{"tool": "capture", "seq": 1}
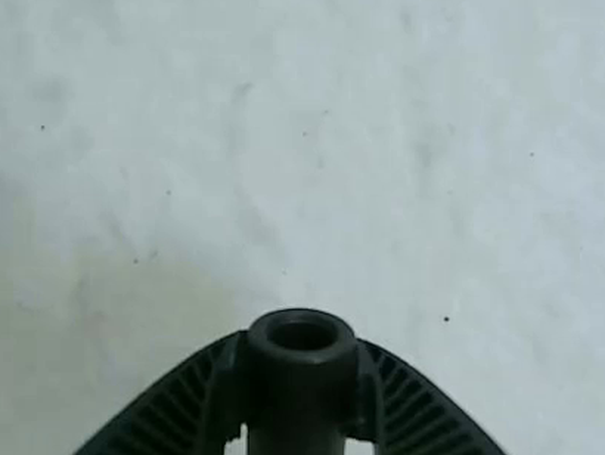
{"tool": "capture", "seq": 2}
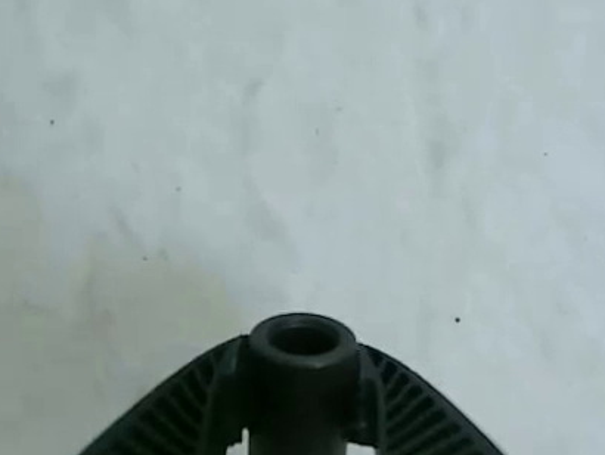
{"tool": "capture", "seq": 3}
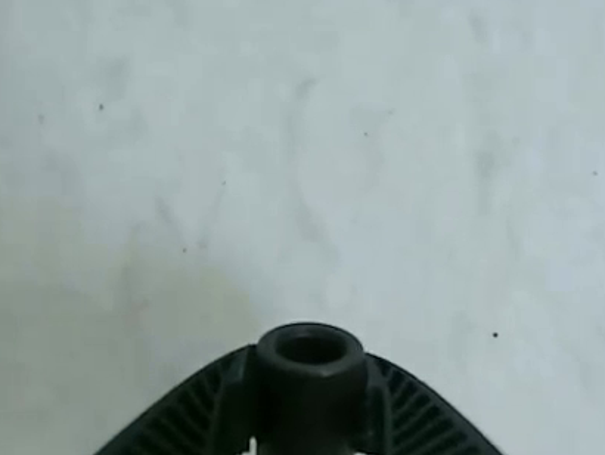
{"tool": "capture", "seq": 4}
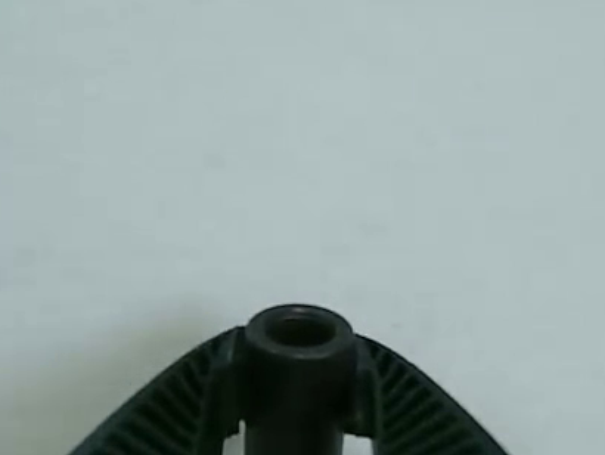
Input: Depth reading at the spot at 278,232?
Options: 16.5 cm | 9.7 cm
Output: 16.5 cm
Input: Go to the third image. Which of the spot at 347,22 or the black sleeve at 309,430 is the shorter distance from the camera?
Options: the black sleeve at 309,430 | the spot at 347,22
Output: the black sleeve at 309,430
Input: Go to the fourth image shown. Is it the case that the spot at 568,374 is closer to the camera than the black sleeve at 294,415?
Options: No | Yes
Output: No
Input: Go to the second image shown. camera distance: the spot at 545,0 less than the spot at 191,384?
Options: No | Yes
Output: No
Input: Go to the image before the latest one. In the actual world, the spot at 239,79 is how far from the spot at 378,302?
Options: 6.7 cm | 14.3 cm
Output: 6.7 cm
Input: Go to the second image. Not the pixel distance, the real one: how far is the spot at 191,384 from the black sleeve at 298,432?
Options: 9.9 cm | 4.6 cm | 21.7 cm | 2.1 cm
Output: 2.1 cm
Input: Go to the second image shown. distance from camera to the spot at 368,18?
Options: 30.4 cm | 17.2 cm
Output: 17.2 cm
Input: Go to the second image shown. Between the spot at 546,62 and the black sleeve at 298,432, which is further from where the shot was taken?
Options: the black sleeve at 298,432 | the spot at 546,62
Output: the spot at 546,62
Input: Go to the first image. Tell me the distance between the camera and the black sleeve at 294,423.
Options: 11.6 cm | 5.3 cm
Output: 11.6 cm
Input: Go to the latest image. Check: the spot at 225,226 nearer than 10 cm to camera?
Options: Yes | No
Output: No
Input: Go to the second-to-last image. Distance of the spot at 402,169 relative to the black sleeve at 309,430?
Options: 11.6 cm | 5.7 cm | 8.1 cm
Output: 8.1 cm
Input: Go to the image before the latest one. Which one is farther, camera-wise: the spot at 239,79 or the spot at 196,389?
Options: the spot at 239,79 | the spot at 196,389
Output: the spot at 239,79
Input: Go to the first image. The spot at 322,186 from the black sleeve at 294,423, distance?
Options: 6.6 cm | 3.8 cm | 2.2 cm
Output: 6.6 cm
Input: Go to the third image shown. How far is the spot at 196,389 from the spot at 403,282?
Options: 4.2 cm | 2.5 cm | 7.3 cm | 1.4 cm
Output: 7.3 cm
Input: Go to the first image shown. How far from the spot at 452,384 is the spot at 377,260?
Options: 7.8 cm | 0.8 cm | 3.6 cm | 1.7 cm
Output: 3.6 cm
